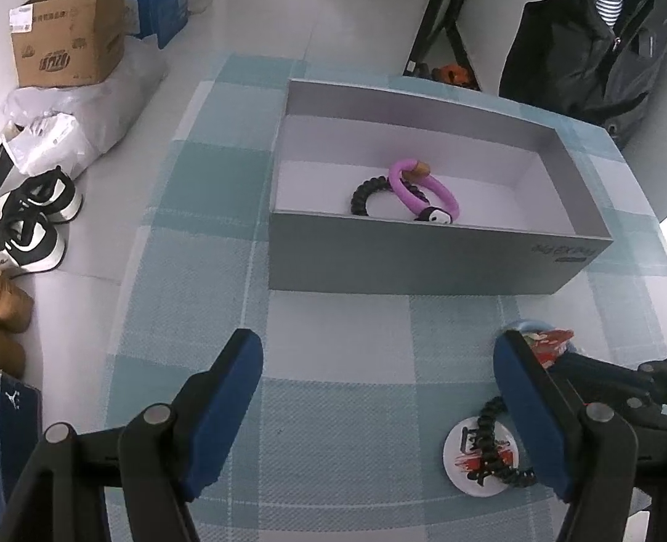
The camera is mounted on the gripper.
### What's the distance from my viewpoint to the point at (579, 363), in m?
0.15 m.

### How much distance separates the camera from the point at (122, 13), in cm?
64 cm.

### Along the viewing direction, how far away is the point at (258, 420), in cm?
16 cm.

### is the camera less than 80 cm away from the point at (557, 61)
Yes.

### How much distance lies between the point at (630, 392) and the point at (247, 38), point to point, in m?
1.31 m.

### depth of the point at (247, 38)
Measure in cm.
106 cm.

